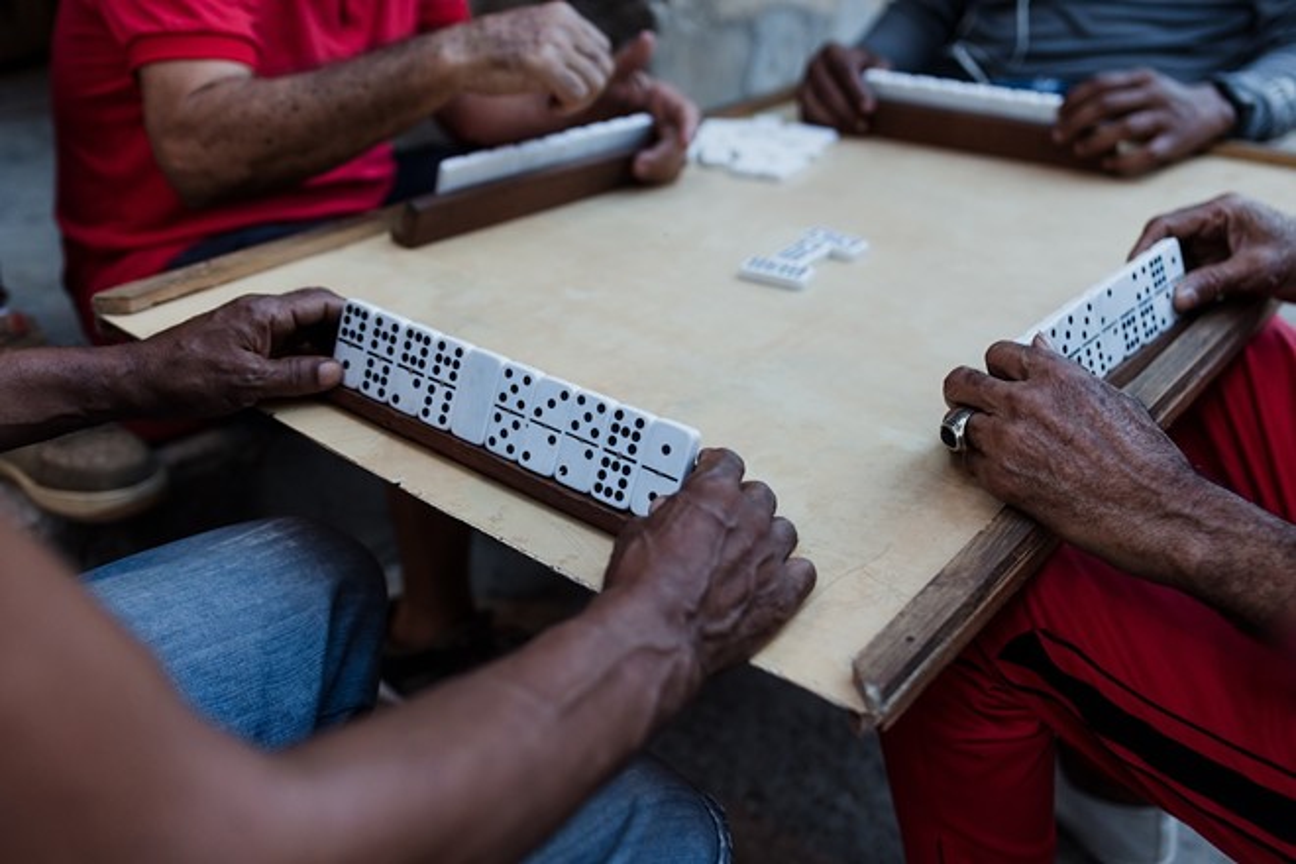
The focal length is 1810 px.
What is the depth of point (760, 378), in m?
1.123
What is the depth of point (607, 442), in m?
0.983
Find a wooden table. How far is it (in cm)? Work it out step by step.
Pixel: (776, 366)
Endpoints: (108, 317), (1208, 376)
Size in pixels = sqrt((1208 - 108)^2 + (376 - 317)^2) = 1102 px
True size: about 72.1 cm
Distance = focal length * true size / size in pixels = 1810 * 72.1 / 1102 = 118.4 cm
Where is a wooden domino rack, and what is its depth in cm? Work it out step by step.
Pixel: (486, 462)
Endpoints: (332, 391), (623, 525)
Size in pixels = sqrt((623 - 332)^2 + (525 - 391)^2) = 320 px
True size: about 18.0 cm
Distance = focal length * true size / size in pixels = 1810 * 18.0 / 320 = 101.8 cm
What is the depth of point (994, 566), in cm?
94.7
